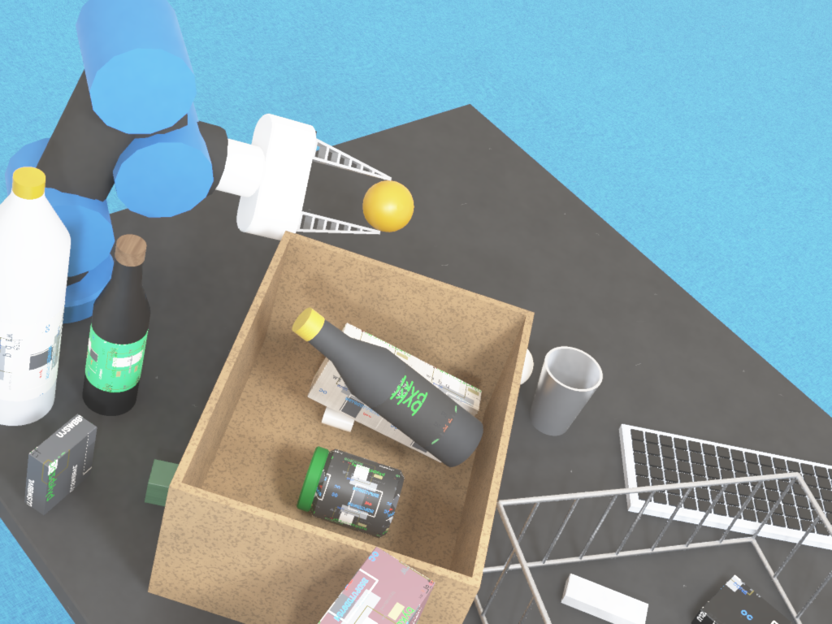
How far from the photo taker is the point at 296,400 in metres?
1.564

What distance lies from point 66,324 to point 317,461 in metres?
0.371

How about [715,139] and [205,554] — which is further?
[715,139]

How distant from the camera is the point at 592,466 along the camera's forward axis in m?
1.611

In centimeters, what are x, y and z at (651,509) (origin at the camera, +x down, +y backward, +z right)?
(23.2, -156.9, 27.7)

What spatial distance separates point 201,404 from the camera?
60.08 inches

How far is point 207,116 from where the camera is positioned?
129.18 inches

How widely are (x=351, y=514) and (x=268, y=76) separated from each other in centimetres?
225.0

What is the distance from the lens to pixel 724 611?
1.464 meters

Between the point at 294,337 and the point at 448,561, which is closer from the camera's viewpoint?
the point at 448,561

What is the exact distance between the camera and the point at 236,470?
57.74 inches

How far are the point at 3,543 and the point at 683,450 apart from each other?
4.038 feet

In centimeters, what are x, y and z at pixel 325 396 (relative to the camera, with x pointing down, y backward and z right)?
(9.6, -151.3, -10.3)

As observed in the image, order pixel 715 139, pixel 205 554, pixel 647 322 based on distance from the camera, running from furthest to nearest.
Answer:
1. pixel 715 139
2. pixel 647 322
3. pixel 205 554

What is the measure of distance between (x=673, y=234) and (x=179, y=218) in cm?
194.0

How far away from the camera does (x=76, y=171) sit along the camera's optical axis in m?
1.446

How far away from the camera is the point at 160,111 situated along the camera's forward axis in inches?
54.91
